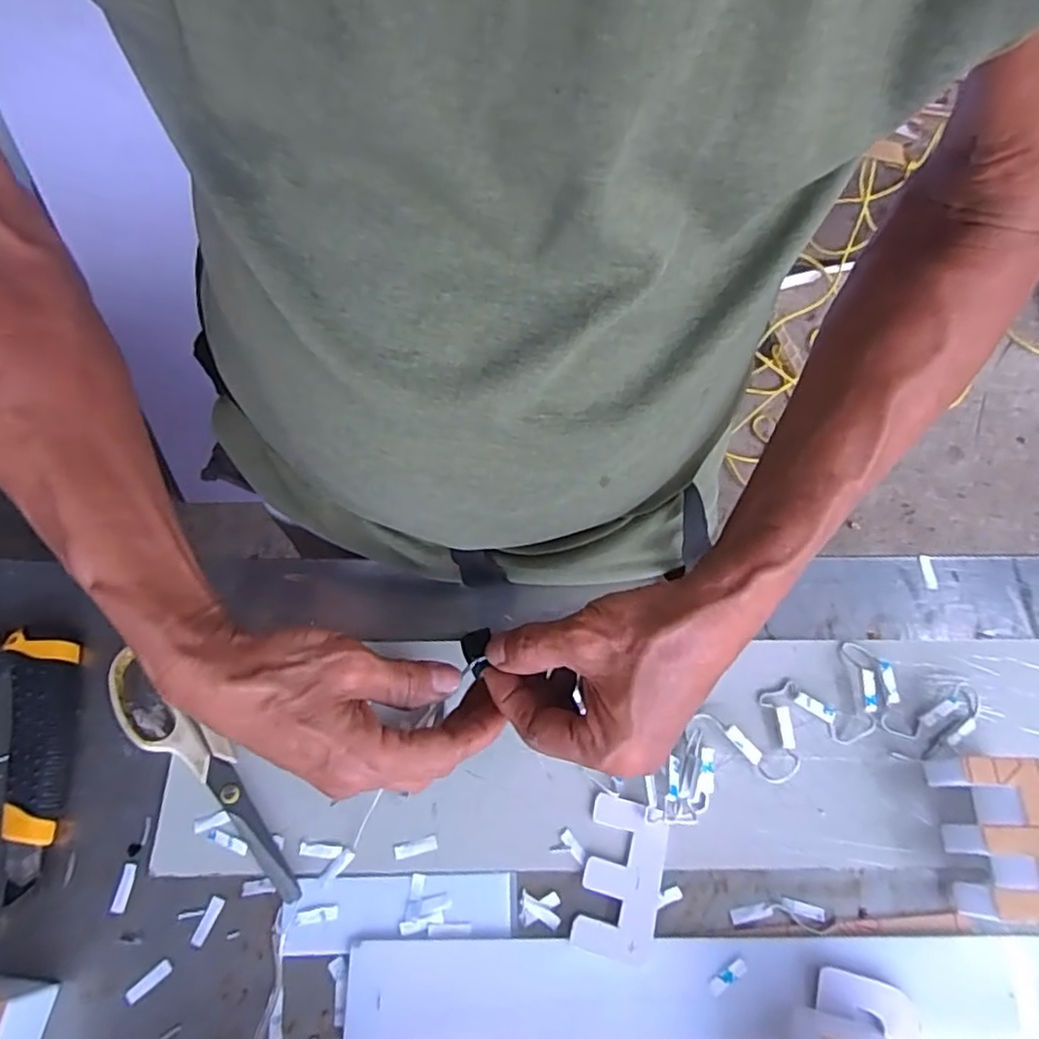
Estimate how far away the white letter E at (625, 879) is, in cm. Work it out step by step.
Opposite edges: (635, 802), (607, 957)
Physical size ≈ 9.3 cm
Size in the image = √((635 - 607)² + (957 - 802)²) = 158 px
Focal length ≈ 650 px
Depth = focal length · physical size / size in the image = 650 · 9.3 / 158 = 38.3 cm
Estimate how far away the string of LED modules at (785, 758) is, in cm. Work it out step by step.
Opposite edges: (643, 787), (976, 695)
Physical size ≈ 22.2 cm
Size in the image = √((976 - 643)² + (787 - 695)²) = 345 px
Depth = focal length · physical size / size in the image = 650 · 22.2 / 345 = 41.8 cm
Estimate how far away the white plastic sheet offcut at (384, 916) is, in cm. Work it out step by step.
Opposite edges: (285, 916), (511, 912)
Physical size ≈ 13.2 cm
Size in the image = √((511 - 285)² + (916 - 912)²) = 226 px
Depth = focal length · physical size / size in the image = 650 · 13.2 / 226 = 38.0 cm
